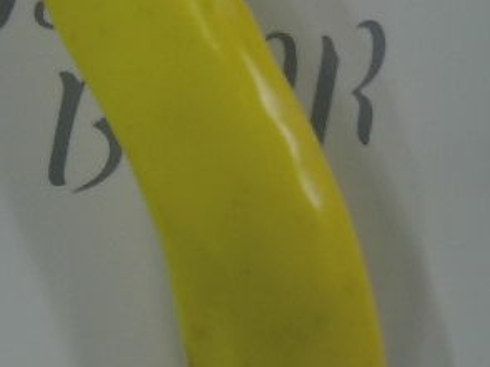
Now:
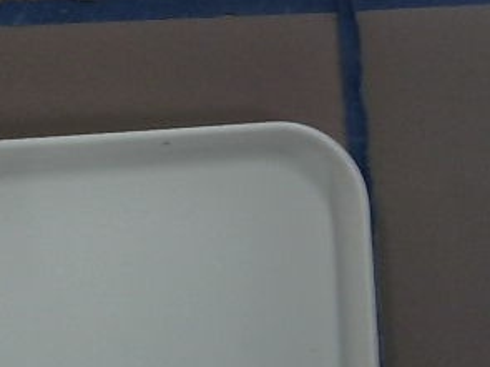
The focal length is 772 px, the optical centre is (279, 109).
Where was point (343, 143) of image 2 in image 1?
out of view
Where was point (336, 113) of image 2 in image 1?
out of view
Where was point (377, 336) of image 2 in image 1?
out of view
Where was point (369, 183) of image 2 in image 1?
out of view
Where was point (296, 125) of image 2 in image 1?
out of view
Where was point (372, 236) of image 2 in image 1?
out of view
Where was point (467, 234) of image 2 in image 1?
out of view
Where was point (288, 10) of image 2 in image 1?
out of view
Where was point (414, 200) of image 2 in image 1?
out of view
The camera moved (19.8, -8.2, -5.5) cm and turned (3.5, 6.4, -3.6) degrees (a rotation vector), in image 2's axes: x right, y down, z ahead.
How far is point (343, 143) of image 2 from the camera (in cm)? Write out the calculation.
In image 1: out of view, so can't triangulate
Depth by eye ≈ 30.5 cm
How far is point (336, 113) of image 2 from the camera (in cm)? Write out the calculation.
In image 1: out of view, so can't triangulate
Depth by eye ≈ 30.5 cm
